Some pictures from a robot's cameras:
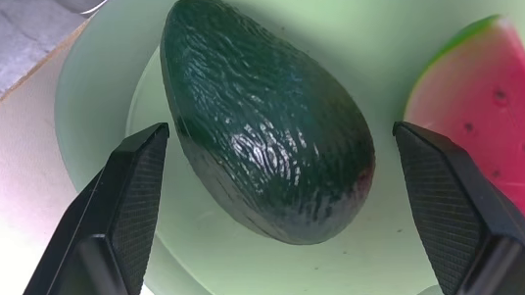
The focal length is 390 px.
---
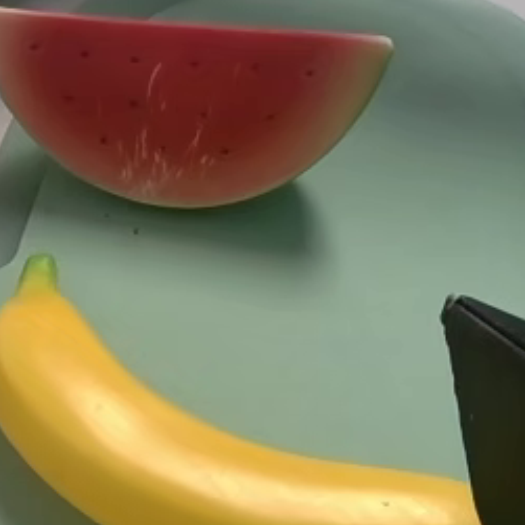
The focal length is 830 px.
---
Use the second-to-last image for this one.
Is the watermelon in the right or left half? right
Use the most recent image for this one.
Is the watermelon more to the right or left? left
